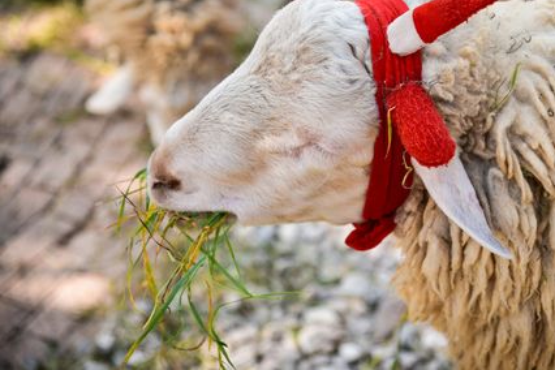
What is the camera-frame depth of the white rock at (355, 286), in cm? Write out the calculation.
Edges: (339, 285), (371, 285)
Actual size across the view ≈ 15.1 cm
Size in the image = 371 - 339 = 32 px
Focal length ≈ 680 px
Depth = focal length * actual size / size in the image = 680 * 15.1 / 32 = 320.9 cm
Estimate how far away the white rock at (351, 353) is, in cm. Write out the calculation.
Edges: (338, 352), (363, 352)
Actual size across the view ≈ 10.4 cm
Size in the image = 363 - 338 = 25 px
Depth = focal length * actual size / size in the image = 680 * 10.4 / 25 = 282.9 cm
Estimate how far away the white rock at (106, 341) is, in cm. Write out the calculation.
Edges: (108, 330), (108, 350)
Actual size across the view ≈ 8.7 cm
Size in the image = 350 - 330 = 20 px
Depth = focal length * actual size / size in the image = 680 * 8.7 / 20 = 295.8 cm
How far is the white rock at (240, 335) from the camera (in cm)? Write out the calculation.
Edges: (223, 338), (257, 329)
Actual size across the view ≈ 15.0 cm
Size in the image = sqrt((257 - 223)^2 + (338 - 329)^2) = 35 px
Depth = focal length * actual size / size in the image = 680 * 15.0 / 35 = 291.4 cm
